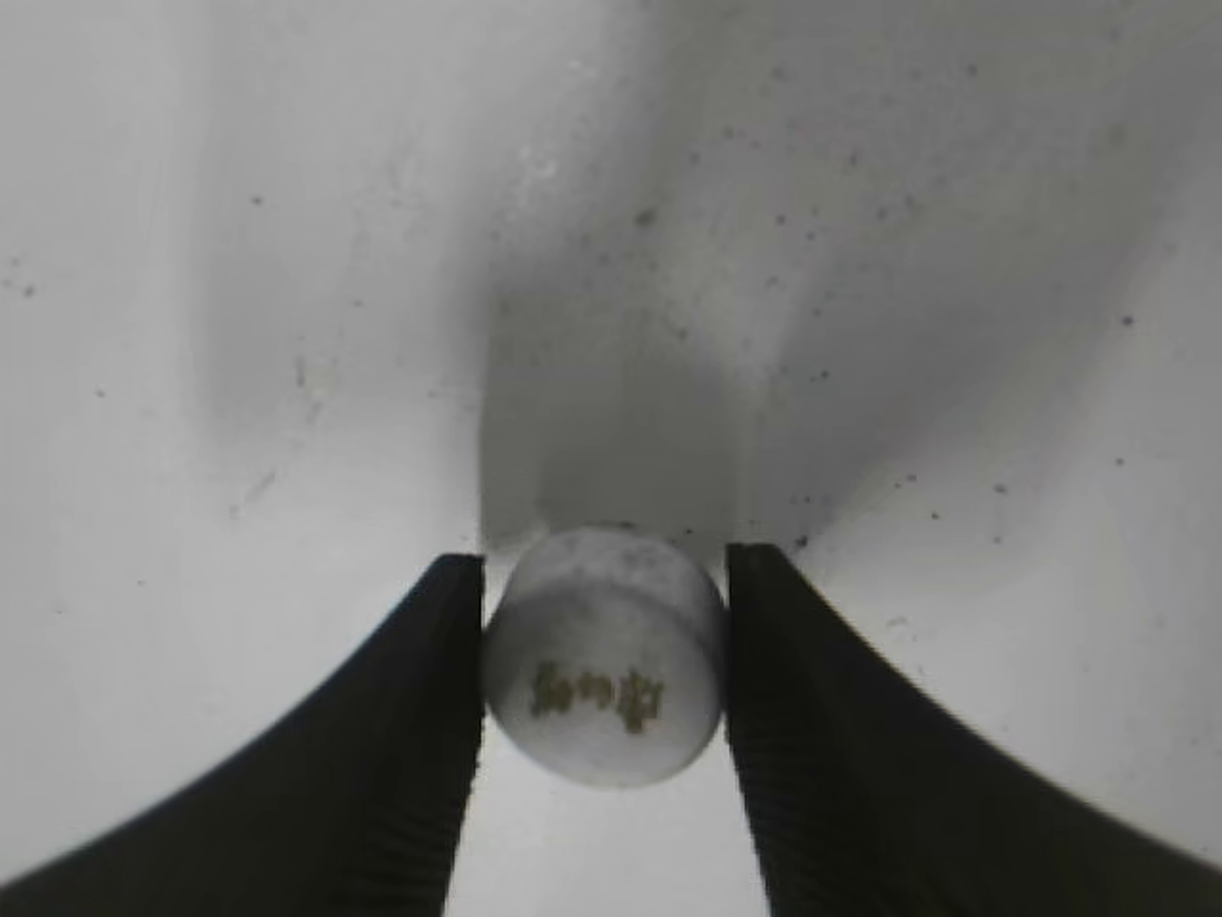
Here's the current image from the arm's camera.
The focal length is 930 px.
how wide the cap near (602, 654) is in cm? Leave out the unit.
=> 2.8
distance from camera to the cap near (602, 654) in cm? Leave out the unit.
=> 10.4
